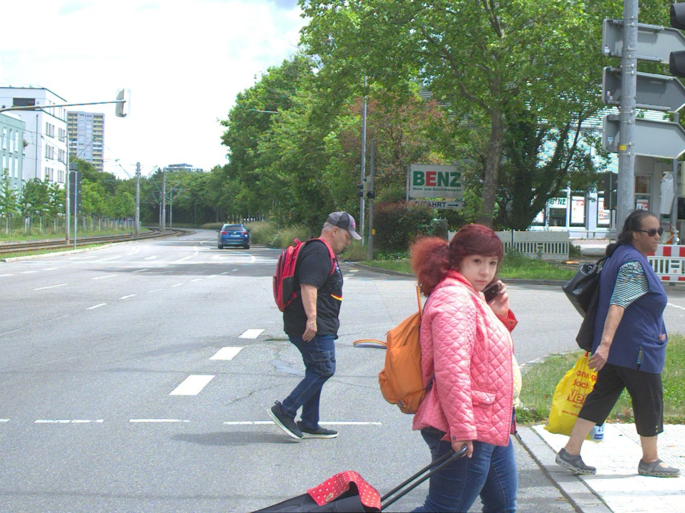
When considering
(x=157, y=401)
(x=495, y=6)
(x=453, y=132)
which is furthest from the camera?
(x=453, y=132)

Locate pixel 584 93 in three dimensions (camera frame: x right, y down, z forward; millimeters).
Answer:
(7529, -5036, 45517)

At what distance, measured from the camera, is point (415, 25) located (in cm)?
4516

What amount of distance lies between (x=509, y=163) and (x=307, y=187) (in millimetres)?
29587

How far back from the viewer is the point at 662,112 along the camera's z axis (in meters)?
14.3

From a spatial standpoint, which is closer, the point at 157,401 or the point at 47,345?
the point at 157,401

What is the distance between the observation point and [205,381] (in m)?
13.8

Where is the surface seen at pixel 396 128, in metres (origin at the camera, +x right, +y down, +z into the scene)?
(2.19, -5.15, 59.48)

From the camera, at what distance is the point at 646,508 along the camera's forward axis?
7746mm

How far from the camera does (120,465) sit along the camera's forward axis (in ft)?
30.2

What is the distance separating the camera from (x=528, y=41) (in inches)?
1627

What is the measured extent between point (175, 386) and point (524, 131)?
42.1 m

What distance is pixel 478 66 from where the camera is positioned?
47.3 meters

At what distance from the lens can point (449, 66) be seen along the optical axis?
46.5 m

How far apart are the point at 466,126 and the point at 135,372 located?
3593 centimetres

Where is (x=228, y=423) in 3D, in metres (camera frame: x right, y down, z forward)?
(-0.86, 1.27, 11.16)

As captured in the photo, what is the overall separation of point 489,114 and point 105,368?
124 feet

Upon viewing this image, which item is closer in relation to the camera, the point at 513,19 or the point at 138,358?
the point at 138,358

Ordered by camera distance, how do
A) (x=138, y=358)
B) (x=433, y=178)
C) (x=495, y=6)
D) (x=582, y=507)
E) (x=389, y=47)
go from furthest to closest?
(x=433, y=178), (x=495, y=6), (x=389, y=47), (x=138, y=358), (x=582, y=507)

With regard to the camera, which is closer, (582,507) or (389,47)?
(582,507)

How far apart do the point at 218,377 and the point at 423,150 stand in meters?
45.2

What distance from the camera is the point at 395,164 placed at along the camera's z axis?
5870cm

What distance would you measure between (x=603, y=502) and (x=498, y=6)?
1562 inches
